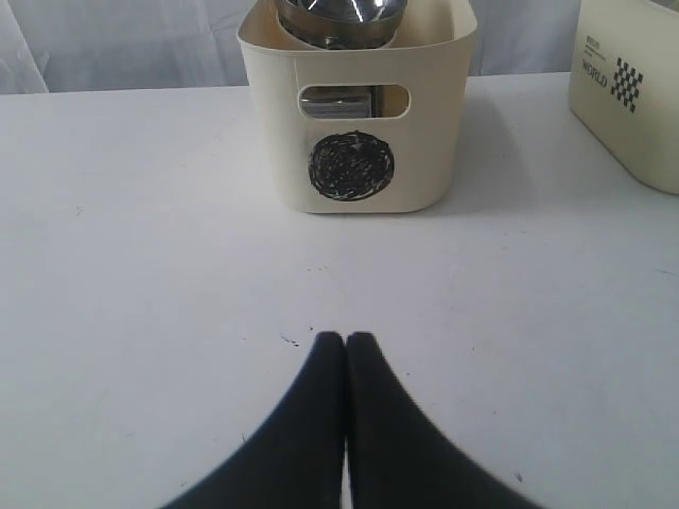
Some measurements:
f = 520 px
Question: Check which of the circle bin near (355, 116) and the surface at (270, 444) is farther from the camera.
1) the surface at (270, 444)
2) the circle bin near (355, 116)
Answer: 2) the circle bin near (355, 116)

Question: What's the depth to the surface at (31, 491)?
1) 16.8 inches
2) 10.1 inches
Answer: 2) 10.1 inches

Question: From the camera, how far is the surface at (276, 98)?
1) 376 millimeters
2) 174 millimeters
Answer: 1) 376 millimeters

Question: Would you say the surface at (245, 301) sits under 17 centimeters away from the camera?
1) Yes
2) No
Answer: 2) No

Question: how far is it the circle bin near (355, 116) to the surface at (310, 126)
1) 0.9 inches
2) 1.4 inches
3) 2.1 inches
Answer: 2) 1.4 inches

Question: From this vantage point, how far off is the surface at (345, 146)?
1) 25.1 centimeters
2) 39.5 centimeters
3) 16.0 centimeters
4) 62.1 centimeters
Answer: 2) 39.5 centimeters

